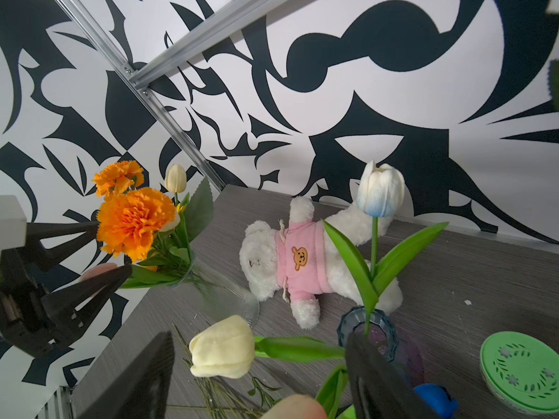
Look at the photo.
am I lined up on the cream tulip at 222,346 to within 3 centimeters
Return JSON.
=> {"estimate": false}
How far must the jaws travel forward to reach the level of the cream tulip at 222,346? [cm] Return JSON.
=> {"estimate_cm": 3.8}
